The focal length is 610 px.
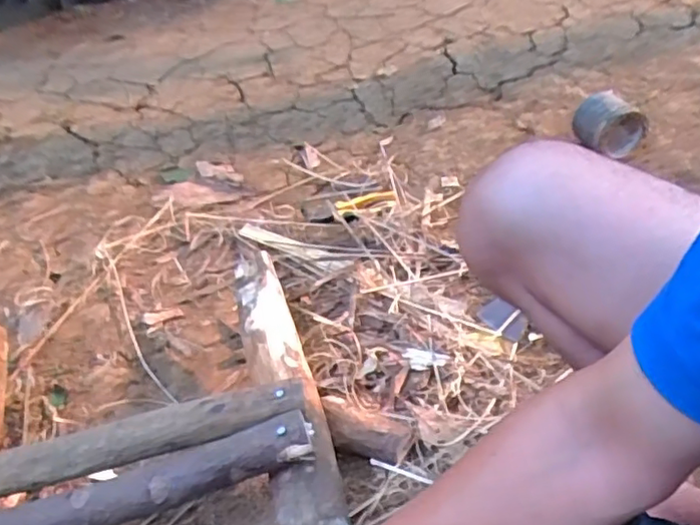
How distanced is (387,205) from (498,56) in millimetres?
628

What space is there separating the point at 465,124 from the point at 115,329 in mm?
748

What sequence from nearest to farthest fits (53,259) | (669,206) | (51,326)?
(669,206) → (51,326) → (53,259)

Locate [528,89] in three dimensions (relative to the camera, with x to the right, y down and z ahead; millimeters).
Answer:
(362, -352, 1234)

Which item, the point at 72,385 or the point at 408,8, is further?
the point at 408,8

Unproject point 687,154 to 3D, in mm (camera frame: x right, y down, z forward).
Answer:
(575, -184, 1035)

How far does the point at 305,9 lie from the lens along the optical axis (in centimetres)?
184.7

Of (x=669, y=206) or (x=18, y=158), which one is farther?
(x=18, y=158)

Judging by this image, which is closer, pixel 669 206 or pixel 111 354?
pixel 669 206

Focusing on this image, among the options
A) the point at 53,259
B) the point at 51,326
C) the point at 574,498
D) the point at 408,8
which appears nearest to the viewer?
the point at 574,498

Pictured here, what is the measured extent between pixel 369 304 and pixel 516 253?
1.518 ft

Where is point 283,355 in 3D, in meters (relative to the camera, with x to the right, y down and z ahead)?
(-0.076, 0.105, 0.690)

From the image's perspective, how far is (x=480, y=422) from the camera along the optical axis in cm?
69.2

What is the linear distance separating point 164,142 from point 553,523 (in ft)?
3.70

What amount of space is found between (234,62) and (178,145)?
1.485 feet

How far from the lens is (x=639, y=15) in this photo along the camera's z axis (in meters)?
1.47

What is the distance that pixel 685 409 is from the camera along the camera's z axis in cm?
29.0

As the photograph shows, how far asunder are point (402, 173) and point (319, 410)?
0.58m

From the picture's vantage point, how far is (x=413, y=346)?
2.565 ft

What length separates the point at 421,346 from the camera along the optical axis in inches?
30.69

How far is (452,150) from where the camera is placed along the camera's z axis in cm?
112.7

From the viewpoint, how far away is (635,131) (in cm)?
102.2

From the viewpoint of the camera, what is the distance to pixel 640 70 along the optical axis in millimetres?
1266
